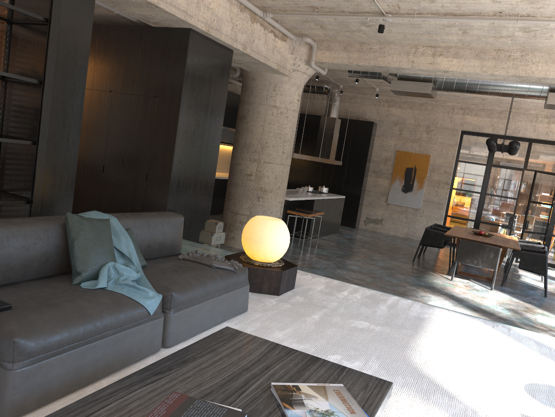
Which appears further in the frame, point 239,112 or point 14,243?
point 239,112

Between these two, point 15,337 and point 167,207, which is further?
point 167,207

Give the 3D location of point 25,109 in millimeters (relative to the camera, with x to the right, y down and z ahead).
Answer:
(-2239, -873, 4265)

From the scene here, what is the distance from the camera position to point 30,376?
6.66 feet

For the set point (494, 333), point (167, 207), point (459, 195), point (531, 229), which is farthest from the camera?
point (459, 195)

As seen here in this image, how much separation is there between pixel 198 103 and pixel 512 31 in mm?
4013

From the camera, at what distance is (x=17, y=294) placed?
7.86ft

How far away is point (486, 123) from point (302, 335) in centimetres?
1085

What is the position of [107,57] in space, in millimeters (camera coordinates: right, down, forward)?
(-2215, -1955, 6247)

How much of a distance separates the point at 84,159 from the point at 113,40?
1594 mm

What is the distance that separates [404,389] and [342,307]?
4.84 feet

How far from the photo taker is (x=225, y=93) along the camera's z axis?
6603 mm

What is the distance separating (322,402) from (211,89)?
16.7 feet

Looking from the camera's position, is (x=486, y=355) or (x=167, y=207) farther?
(x=167, y=207)

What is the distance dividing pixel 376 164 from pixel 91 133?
903 centimetres

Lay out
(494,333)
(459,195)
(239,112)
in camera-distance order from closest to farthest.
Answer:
(494,333), (239,112), (459,195)

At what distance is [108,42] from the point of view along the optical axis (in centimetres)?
623

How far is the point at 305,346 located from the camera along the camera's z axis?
3.28m

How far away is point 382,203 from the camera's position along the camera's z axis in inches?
538

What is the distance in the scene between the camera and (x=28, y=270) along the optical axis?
102 inches

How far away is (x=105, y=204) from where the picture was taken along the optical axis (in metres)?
6.34

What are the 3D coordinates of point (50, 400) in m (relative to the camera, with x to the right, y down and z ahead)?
(-1.01, 0.86, 2.14)

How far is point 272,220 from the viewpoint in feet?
14.6
